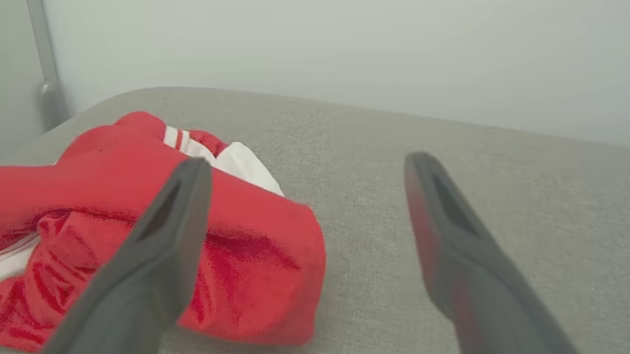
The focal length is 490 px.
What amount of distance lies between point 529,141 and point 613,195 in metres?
0.104

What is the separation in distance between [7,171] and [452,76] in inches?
21.59

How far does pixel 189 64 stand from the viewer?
30.08 inches

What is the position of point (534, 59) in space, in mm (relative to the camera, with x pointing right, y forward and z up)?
(291, 629, 156)

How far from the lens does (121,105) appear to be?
521mm

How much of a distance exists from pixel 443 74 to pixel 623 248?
397 millimetres

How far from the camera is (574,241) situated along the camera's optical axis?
1.067 feet

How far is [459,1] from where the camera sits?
2.022 ft

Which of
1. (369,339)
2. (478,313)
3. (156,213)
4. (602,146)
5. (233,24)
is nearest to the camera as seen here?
(478,313)

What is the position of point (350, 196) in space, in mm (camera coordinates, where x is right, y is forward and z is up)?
(26, 364, -14)

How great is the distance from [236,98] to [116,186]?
1.008ft

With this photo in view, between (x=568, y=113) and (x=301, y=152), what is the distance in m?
0.433

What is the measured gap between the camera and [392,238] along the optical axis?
32.2 centimetres

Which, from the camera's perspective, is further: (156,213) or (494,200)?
(494,200)

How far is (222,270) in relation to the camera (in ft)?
0.758

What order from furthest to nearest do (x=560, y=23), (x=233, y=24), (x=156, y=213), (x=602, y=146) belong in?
1. (x=233, y=24)
2. (x=560, y=23)
3. (x=602, y=146)
4. (x=156, y=213)

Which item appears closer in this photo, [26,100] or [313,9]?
[313,9]

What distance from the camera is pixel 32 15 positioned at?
2.516ft

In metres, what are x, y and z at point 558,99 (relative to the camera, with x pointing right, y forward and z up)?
(0.331, 0.647, 0.105)

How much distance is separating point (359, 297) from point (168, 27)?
602 millimetres

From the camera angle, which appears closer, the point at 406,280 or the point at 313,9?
the point at 406,280

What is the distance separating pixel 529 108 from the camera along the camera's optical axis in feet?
2.173

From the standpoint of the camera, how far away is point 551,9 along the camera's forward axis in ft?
1.944
